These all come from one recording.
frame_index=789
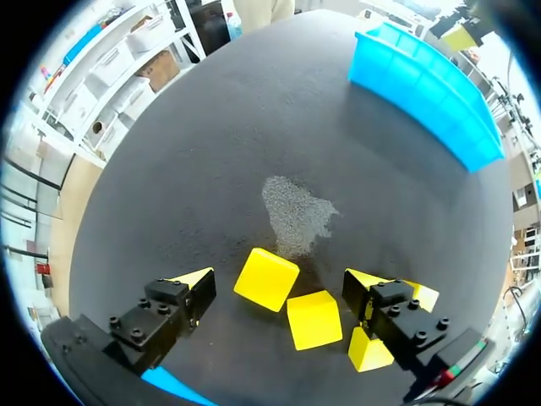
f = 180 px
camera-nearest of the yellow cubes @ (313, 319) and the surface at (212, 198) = yellow cubes @ (313, 319)
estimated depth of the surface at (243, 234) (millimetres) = 131
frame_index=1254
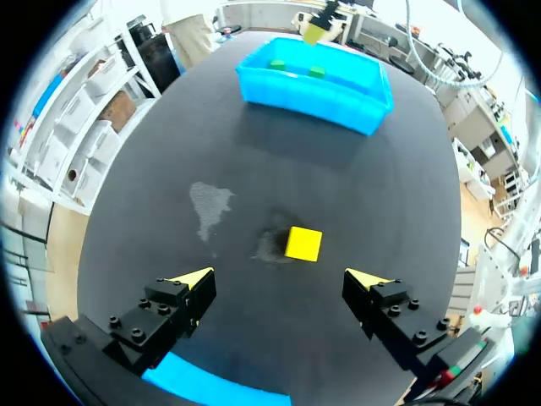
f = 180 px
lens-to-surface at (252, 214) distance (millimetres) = 207
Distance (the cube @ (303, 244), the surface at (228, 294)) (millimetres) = 103
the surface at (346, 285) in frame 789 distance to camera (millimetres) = 103
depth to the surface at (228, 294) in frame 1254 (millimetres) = 180
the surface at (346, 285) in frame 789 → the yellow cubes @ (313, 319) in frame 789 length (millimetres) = 31
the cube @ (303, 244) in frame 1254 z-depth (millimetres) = 168
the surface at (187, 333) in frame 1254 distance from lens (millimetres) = 61
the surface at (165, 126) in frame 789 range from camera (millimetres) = 161
